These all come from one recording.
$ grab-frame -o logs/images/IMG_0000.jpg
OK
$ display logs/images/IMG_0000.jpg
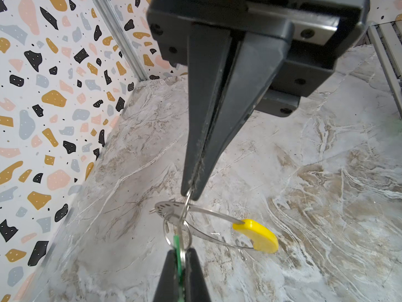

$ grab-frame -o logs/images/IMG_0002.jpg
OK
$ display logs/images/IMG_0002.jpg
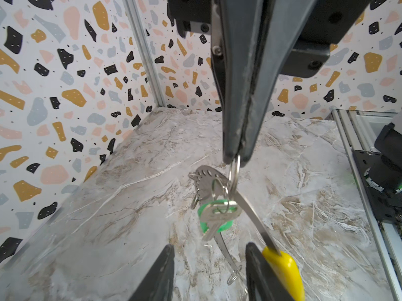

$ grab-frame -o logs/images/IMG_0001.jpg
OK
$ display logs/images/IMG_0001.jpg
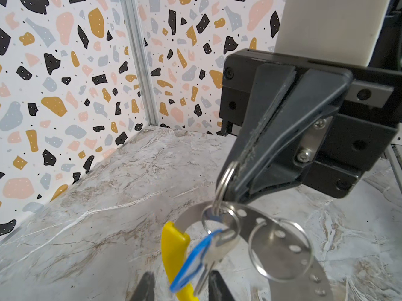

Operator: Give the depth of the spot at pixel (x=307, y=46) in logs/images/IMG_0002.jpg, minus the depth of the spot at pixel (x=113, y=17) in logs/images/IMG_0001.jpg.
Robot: -521 mm
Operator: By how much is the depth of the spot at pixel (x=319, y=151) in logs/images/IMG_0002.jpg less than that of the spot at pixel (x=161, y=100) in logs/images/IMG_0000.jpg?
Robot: 151 mm
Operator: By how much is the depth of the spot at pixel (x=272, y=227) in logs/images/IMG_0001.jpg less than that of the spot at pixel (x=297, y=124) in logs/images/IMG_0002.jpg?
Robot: 501 mm
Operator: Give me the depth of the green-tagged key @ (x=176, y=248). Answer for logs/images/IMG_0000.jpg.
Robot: roughly 88 mm
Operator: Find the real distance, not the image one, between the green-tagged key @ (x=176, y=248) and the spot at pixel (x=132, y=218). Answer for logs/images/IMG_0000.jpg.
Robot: roughly 377 mm
